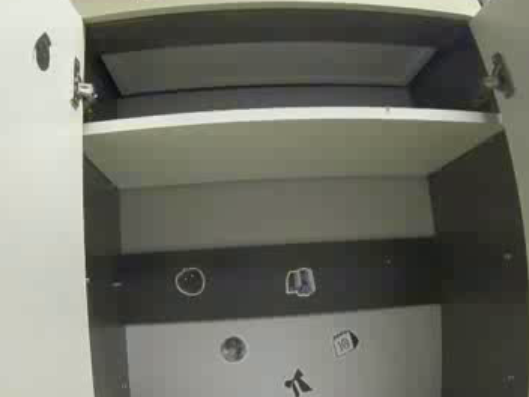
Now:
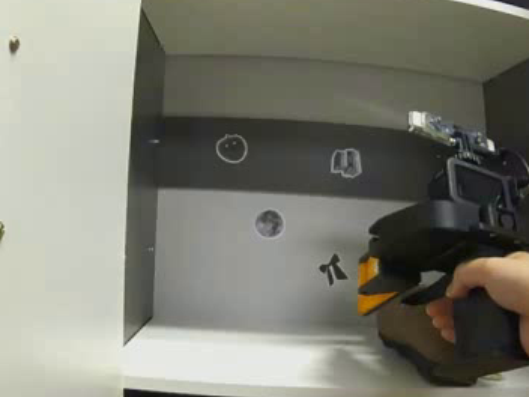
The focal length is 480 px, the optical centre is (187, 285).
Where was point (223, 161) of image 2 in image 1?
[183, 295]
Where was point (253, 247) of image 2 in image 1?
[219, 373]
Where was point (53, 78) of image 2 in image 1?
[8, 308]
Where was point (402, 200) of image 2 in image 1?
[355, 311]
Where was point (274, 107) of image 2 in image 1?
[224, 232]
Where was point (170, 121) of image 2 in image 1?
[128, 259]
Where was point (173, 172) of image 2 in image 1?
[137, 309]
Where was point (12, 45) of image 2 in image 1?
out of view
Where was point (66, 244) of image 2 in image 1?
out of view
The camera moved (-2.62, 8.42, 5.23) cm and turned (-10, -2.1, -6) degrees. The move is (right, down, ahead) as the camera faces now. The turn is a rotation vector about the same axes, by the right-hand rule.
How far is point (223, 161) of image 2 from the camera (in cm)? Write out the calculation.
In image 1: (183, 295)
Lens distortion: too large to triangulate
Depth: about 65.8 cm
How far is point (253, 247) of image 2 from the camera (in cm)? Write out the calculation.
In image 1: (219, 373)
Lens distortion: too large to triangulate
Depth: about 67.2 cm
